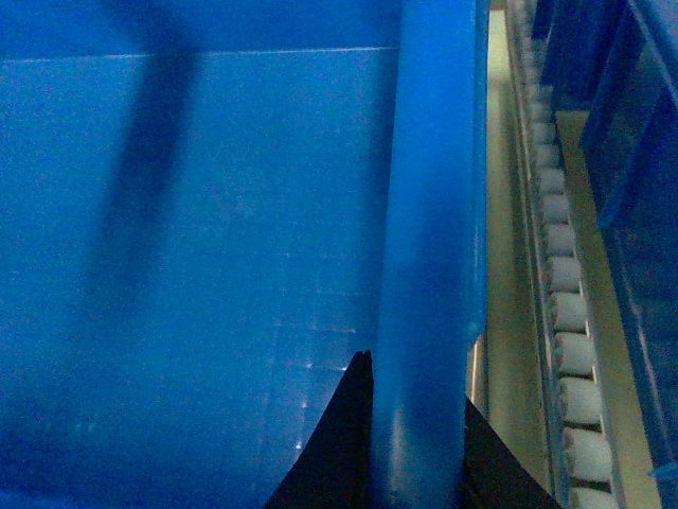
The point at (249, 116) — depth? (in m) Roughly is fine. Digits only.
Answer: 0.30
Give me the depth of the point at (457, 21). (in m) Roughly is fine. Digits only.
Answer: 0.09
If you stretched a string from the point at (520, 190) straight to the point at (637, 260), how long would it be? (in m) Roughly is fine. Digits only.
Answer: 0.14
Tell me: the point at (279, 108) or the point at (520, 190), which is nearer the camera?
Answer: point at (279, 108)
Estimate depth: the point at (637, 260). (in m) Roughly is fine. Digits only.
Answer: 0.31
